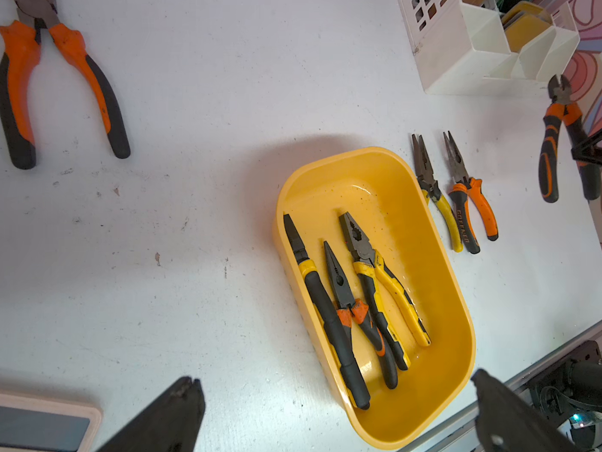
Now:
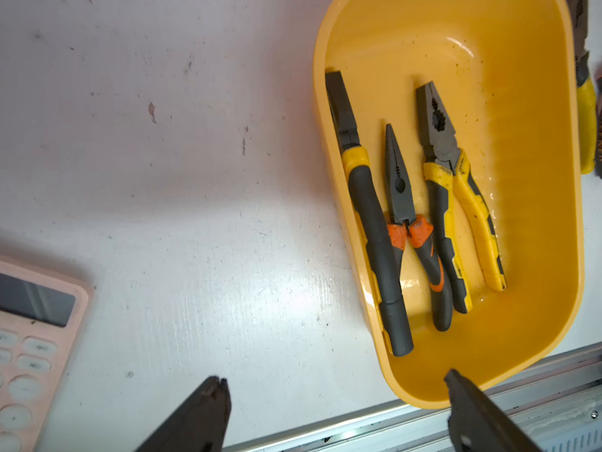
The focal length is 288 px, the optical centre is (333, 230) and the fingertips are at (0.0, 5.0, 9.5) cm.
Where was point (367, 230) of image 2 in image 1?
[322, 314]
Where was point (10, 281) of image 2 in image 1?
[29, 415]
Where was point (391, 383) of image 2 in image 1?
[362, 434]
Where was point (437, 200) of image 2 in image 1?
[367, 286]
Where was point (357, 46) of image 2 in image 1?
[298, 197]
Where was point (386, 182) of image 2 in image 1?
[330, 280]
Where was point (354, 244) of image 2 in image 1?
[315, 326]
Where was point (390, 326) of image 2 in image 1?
[350, 384]
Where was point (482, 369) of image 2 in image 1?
[426, 408]
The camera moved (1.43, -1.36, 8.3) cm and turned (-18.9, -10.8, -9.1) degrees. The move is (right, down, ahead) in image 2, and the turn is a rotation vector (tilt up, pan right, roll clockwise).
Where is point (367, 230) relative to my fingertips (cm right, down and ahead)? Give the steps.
Match in image 1: (322, 314)
Lens distortion: small, but non-square pixels can throw off triangulation
Depth ~ 17.6 cm
Right of the camera = (x - centre x) * depth / focal length = (367 - 333) * 17.6 / 288 = 2.1 cm
Down from the camera = (y - centre y) * depth / focal length = (230 - 230) * 17.6 / 288 = 0.0 cm
Offset = (right, down, depth) - fingertips = (2.1, 0.0, 17.6) - (0.0, 5.0, 9.5) = (2.1, -5.0, 8.1) cm
Between the fingers? no
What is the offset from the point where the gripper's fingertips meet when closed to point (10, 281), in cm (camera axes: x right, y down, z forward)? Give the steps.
Match in image 1: (29, 415)
Lens distortion: small
Corrected for the turn = (29, 415) rotated by (18.9, 10.8, 9.1) degrees = (136, 252)
Parallax in x = 136 - 10 = 126 px
Pixels from centre = 136 - 333 = -197 px
Depth = (focal length * move right - pixels from centre * move ahead) / parallax = (288 * 1.43 - (-197) * 8.3) / 126 = (411.84 - (-1635.1)) / 126 = 2046.94 / 126 = 16.2 cm
Right of the camera ~ -18.3 cm
Down from the camera ~ 2.7 cm
Offset = (right, down, depth) - fingertips = (-18.3, 2.7, 16.2) - (0.0, 5.0, 9.5) = (-18.3, -2.3, 6.7) cm
Between the fingers? no
